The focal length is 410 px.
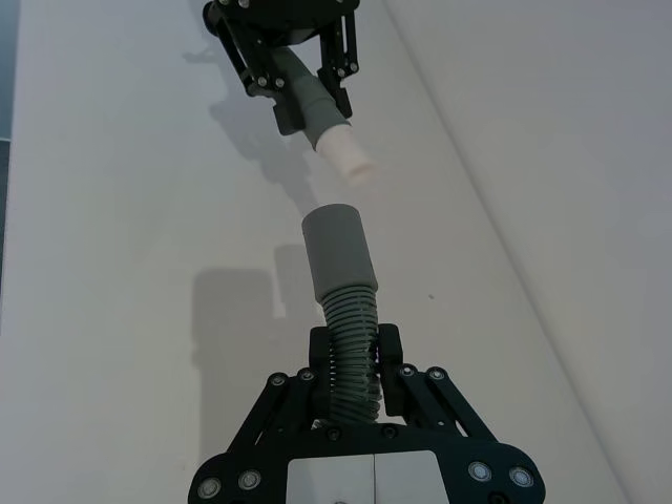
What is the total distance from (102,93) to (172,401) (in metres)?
0.230

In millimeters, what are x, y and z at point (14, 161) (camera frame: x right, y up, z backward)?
(-202, 57, -255)

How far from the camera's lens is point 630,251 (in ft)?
1.336

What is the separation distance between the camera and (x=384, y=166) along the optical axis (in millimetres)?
434

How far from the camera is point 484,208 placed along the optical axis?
19.84 inches

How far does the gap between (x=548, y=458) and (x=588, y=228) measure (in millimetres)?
236

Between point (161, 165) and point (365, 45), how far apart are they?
32.5 centimetres

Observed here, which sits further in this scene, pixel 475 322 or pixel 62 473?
pixel 475 322

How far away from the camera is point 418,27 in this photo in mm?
582

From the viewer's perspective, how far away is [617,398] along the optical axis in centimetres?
43.1

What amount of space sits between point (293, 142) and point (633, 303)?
0.371 metres

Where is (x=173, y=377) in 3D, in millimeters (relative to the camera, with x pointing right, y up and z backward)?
(-94, -72, -235)

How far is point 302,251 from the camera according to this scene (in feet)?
1.068

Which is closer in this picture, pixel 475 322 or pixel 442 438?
pixel 442 438

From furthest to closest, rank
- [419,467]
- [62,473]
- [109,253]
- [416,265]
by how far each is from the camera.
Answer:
[416,265] > [109,253] > [62,473] > [419,467]

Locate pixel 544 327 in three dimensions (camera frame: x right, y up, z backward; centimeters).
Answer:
(22.8, -8.3, -45.4)

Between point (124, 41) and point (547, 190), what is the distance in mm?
446

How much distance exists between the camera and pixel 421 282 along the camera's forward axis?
38.2 centimetres

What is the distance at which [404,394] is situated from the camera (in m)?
0.147

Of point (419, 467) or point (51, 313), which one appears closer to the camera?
point (419, 467)

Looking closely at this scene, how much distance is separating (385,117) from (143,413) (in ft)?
1.263

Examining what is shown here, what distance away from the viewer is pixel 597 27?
0.405m

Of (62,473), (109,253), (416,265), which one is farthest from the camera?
(416,265)
